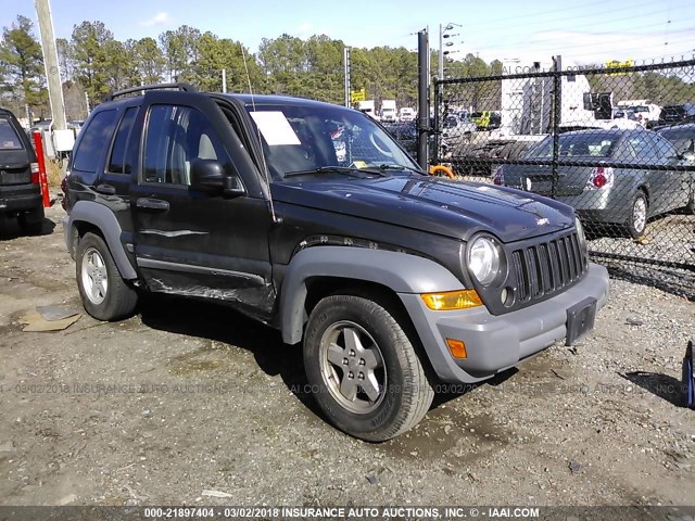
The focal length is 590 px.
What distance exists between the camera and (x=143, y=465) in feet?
10.2

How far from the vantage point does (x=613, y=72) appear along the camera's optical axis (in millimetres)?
6023

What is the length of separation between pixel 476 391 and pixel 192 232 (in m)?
2.17

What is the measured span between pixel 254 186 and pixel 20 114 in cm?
6033

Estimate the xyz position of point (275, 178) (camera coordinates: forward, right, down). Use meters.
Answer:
(3.63, -0.44, -0.50)

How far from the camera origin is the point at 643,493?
283 centimetres

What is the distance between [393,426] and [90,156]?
12.3 feet

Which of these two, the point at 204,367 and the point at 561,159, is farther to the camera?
the point at 561,159

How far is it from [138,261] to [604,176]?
20.1 ft

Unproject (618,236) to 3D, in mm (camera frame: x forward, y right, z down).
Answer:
(8477, 3892, -351)

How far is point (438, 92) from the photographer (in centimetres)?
716

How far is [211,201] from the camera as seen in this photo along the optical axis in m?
3.83

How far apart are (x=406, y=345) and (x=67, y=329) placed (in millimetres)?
3491

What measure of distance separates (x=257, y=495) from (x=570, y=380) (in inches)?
91.7

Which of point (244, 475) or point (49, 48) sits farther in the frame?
point (49, 48)

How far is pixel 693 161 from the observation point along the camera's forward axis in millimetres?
8266

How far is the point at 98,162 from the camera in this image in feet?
16.5

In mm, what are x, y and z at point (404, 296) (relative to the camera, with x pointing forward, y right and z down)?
(2896, 280, 179)

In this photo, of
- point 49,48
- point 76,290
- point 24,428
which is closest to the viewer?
point 24,428

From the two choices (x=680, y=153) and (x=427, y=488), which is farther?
(x=680, y=153)

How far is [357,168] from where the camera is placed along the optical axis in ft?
13.2

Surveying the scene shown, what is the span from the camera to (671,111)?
9.09m

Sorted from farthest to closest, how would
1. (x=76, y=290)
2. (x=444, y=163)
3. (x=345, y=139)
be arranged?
(x=444, y=163) > (x=76, y=290) > (x=345, y=139)
